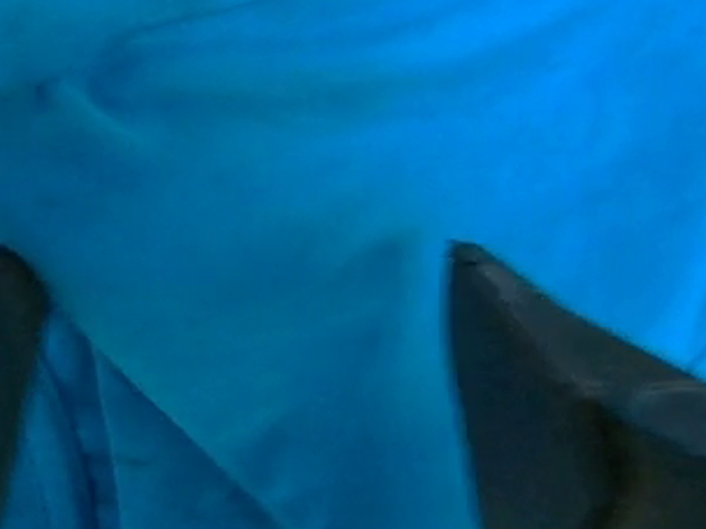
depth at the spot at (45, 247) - 0.15m
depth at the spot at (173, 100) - 0.15m
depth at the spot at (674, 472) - 0.07m
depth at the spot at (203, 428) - 0.17m
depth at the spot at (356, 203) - 0.17m
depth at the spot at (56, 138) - 0.15m
